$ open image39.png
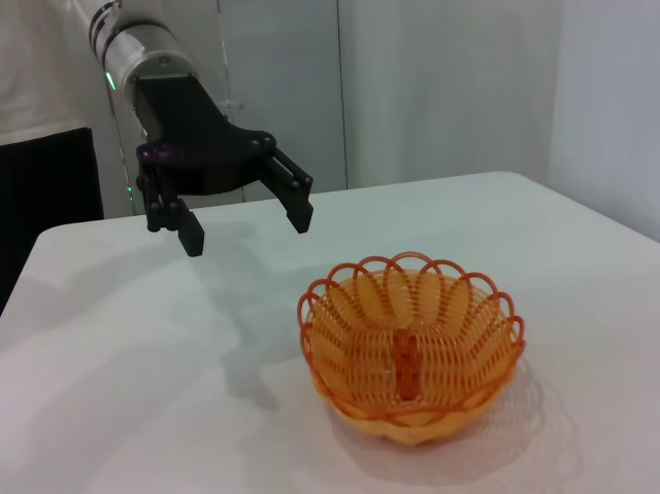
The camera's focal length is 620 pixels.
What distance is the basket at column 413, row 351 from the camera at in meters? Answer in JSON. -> {"value_m": 0.435}
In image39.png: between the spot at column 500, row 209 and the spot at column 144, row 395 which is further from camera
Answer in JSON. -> {"value": "spot at column 500, row 209"}
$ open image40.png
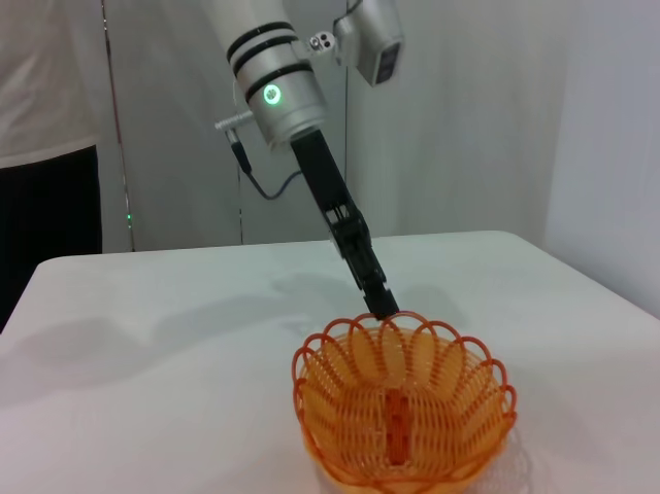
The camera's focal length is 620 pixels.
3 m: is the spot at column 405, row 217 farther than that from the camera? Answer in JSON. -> {"value": false}
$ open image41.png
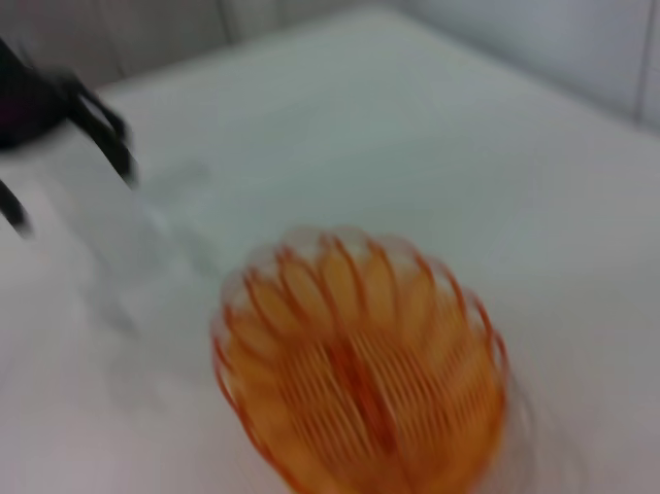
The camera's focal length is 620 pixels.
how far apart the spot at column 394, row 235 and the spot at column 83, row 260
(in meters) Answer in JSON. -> {"value_m": 0.241}
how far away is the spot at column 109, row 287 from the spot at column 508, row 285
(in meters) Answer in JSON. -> {"value_m": 0.283}
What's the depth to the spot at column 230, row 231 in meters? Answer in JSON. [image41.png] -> {"value_m": 0.496}
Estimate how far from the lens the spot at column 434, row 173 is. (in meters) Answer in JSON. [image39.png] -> {"value_m": 1.274}
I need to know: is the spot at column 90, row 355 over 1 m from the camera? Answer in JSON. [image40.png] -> {"value": false}
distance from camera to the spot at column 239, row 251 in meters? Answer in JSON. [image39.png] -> {"value_m": 0.627}
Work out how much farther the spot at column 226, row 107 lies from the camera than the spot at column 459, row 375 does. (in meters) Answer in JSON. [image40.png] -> {"value_m": 1.339}
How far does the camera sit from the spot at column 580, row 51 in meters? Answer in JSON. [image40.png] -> {"value_m": 0.762}
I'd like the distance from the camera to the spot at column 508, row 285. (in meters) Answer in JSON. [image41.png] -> {"value_m": 0.413}
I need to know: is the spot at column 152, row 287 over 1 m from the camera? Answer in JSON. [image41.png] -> {"value": false}
